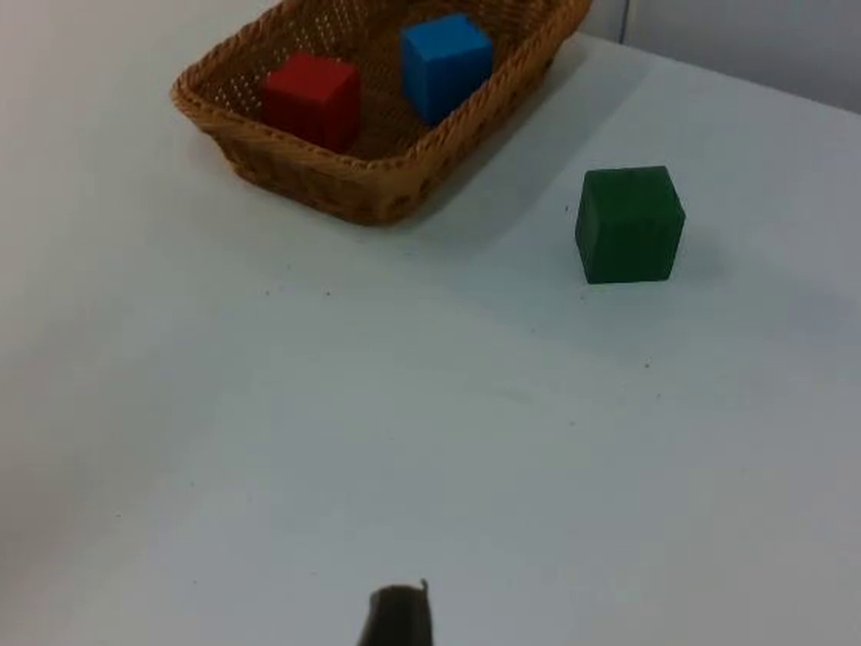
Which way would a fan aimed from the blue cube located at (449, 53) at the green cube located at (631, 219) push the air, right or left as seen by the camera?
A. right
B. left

A

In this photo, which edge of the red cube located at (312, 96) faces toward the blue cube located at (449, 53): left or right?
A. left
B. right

B

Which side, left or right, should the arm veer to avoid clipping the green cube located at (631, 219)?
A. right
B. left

B

